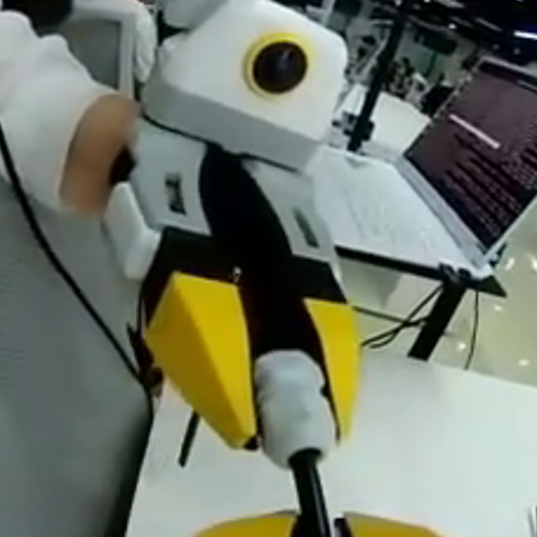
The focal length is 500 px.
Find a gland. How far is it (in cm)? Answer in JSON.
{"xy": [293, 408], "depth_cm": 12.3}
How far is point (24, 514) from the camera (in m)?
0.23
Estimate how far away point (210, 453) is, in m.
0.40
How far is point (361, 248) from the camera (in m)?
0.51
